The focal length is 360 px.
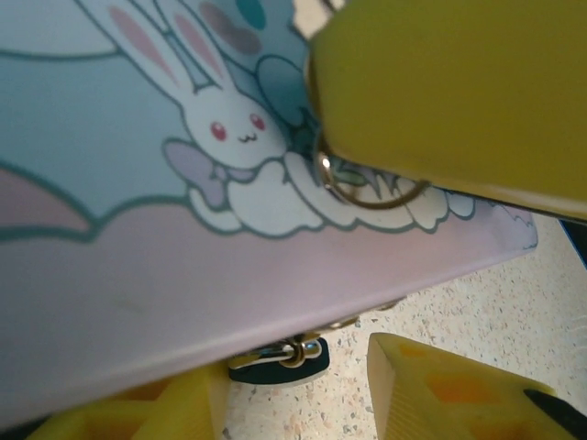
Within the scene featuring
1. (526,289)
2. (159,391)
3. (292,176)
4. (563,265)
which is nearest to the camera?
(292,176)

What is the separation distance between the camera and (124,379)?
1.25 inches

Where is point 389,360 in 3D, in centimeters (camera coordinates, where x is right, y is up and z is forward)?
(2.0, -2.9, 7.4)

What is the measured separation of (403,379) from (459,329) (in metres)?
0.164

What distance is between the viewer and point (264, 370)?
0.298 ft

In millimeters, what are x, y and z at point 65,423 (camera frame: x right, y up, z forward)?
(-35, -31, 54)

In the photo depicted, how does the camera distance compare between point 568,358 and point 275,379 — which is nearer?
point 275,379

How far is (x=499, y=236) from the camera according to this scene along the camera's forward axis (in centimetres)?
8.1

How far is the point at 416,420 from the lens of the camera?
5.8cm

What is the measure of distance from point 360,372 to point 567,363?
10.61 inches

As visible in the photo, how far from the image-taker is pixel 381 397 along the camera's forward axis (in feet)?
0.263

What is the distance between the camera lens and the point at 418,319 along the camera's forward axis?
18.3 cm

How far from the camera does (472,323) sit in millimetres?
220

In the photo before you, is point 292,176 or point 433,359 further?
point 433,359

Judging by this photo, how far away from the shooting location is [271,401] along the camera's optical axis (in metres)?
0.113

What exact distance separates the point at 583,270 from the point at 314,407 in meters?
0.541

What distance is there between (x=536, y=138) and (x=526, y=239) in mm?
77

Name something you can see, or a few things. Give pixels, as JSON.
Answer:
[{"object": "tiny dark padlock", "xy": [286, 356]}, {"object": "pale blue cartoon tin", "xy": [138, 183]}]
